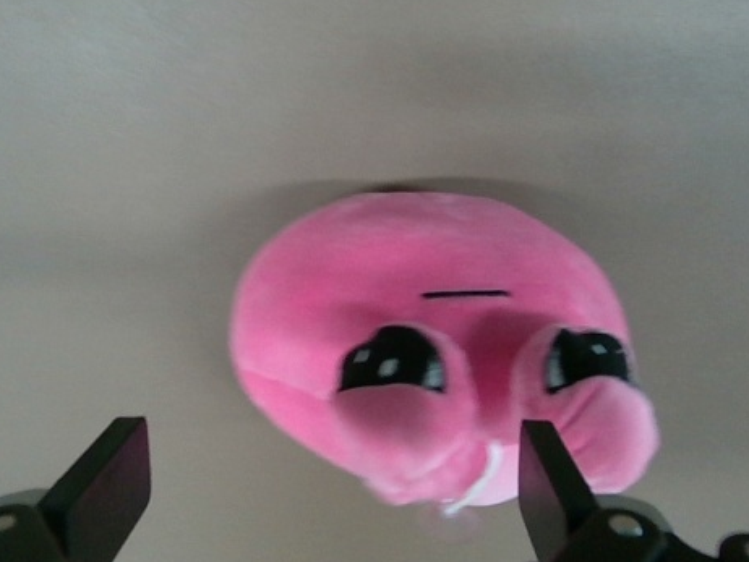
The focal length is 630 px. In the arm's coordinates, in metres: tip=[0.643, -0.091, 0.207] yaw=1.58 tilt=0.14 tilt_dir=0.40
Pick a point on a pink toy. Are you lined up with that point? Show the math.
Pink toy: pixel (406, 324)
Spot straight below the gripper: (334, 374)
Offset right in the image ≈ 0.025 m
Offset up in the image ≈ 0.012 m
Image right, in the arm's axes = (cos(yaw), sin(yaw)) = (cos(1.58), sin(1.58)) = (-0.009, 1.000)
Image up, in the arm's axes = (-sin(yaw), cos(yaw)) = (-1.000, -0.009)
Move = offset right * image right + offset up * image up = 0.025 * (-0.009, 1.000) + 0.012 * (-1.000, -0.009) = (-0.012, 0.025) m
Goal = tip + move = (0.643, -0.091) + (-0.012, 0.025) = (0.631, -0.066) m
Length of the move = sqrt((-0.012)^2 + 0.025^2) = 0.028 m
Lined up (within 0.02 m)? 0.028 >= 0.02, so no
